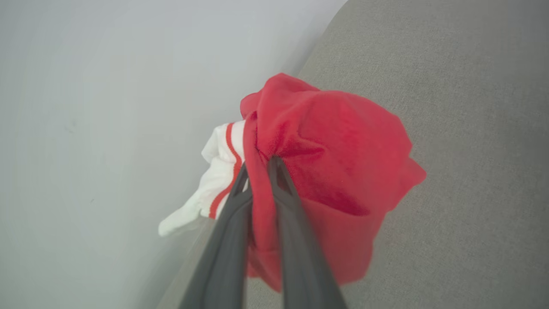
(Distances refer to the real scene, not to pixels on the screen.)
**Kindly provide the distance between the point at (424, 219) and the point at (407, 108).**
18.3 cm

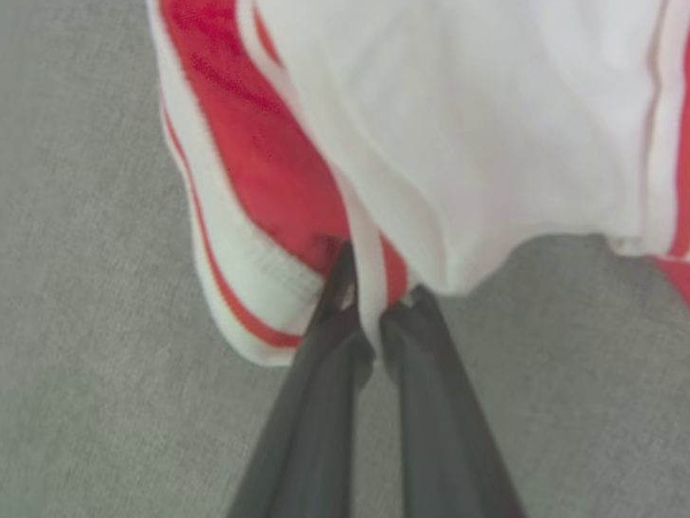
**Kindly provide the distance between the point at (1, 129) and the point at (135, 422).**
15.2 cm

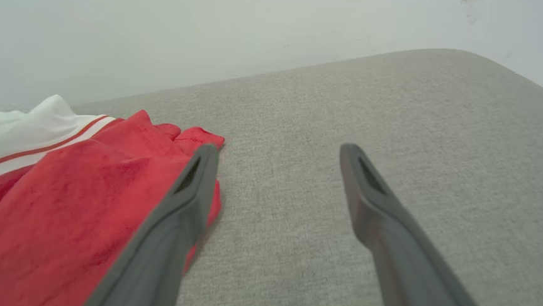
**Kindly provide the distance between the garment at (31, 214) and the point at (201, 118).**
18.9 cm

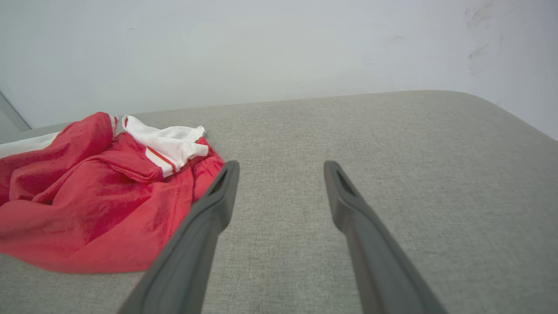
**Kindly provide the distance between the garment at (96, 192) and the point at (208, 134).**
16.3 cm

